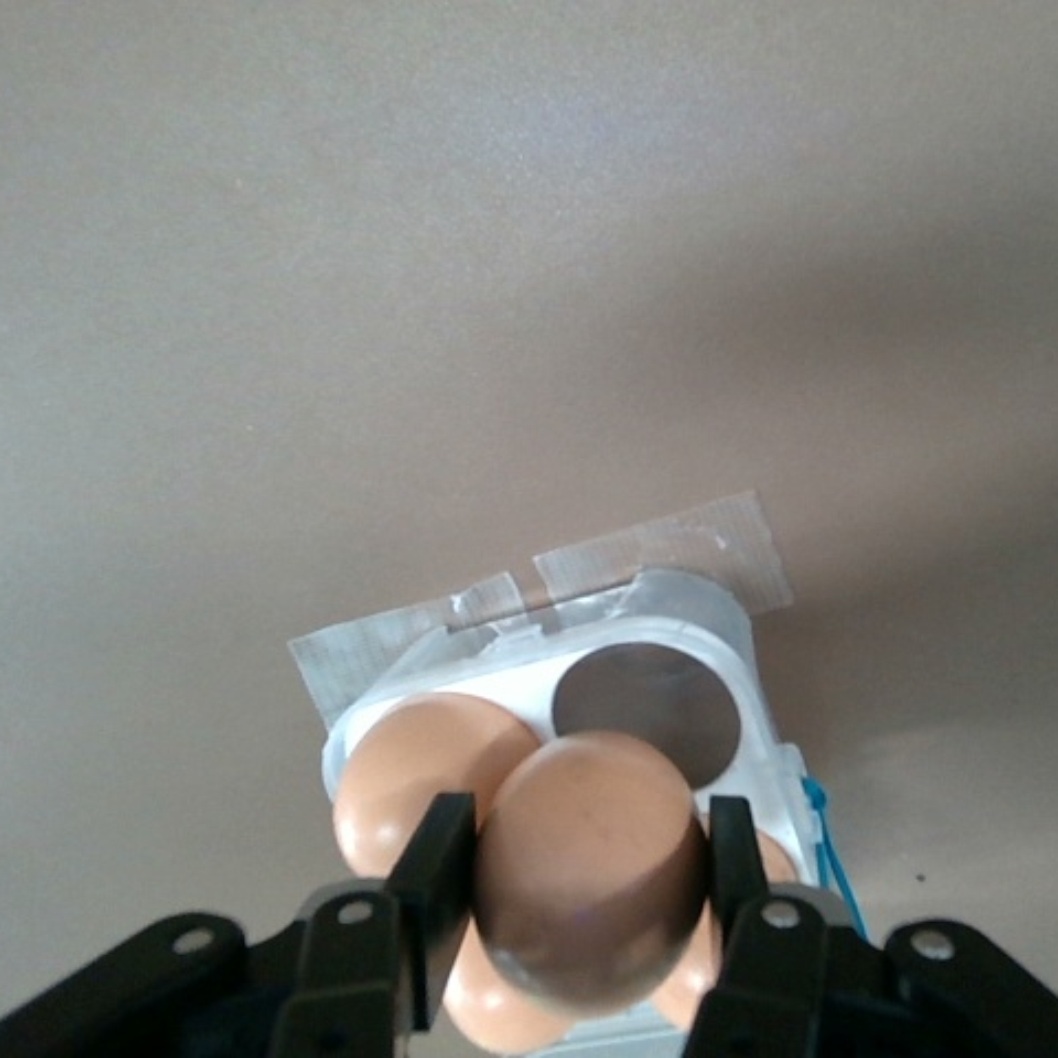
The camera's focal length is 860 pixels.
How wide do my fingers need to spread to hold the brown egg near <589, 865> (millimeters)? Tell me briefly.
The brown egg near <589, 865> is approximately 40 millimeters in width.

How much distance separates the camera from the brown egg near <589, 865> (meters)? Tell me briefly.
In this image, the depth of the brown egg near <589, 865> is roughly 0.14 meters.

